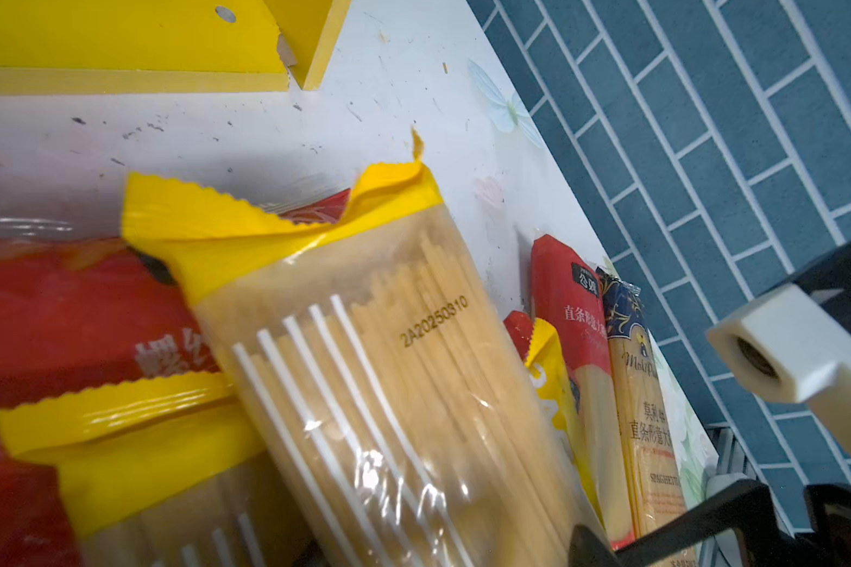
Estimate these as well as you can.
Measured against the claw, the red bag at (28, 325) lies left.
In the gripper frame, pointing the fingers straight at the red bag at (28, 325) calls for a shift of 10.1 cm to the left and 5.0 cm up.
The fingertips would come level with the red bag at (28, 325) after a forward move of 2.0 cm.
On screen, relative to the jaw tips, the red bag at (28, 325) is higher.
